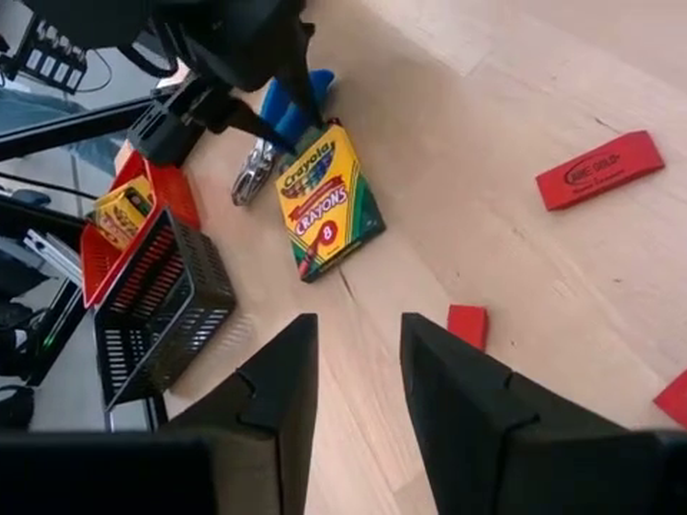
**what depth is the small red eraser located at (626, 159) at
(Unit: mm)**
209 millimeters

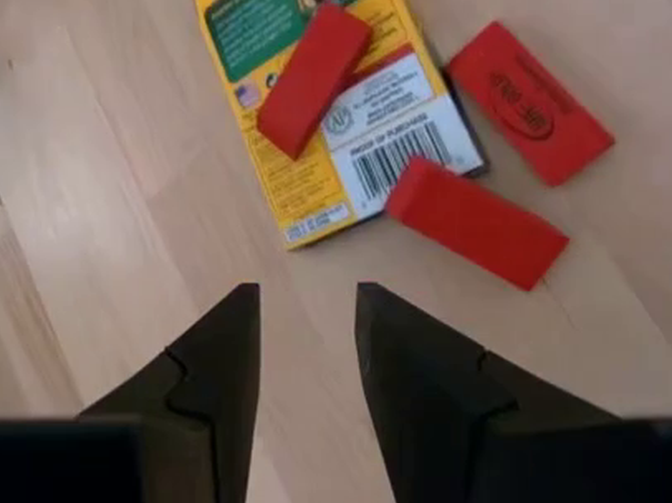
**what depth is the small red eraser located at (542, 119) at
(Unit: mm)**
150 millimeters

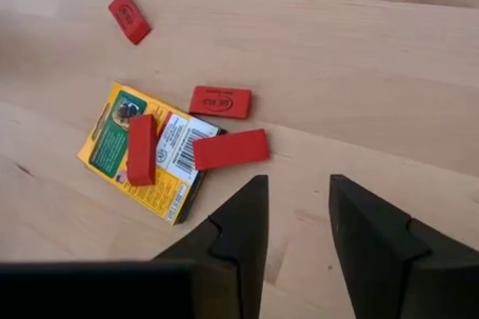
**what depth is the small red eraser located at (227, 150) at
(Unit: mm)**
222 millimeters

